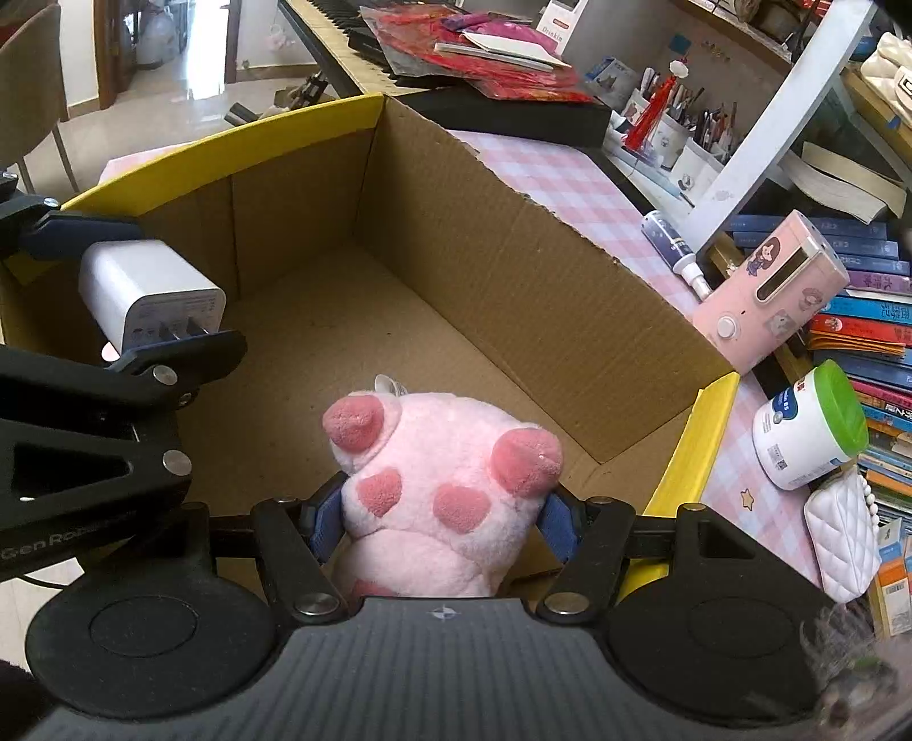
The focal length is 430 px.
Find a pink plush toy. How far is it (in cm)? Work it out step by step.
Pixel: (444, 492)
Edge pixels: (342, 495), (546, 494)
Span in pixels = sqrt((546 - 342)^2 + (495 - 494)^2) = 204 px
Actual span ≈ 5.9 cm
Distance from the camera = focal length * actual span / span in pixels = 430 * 5.9 / 204 = 12.4 cm
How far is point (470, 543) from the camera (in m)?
0.109
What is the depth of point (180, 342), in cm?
10.5
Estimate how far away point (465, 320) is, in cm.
25.8
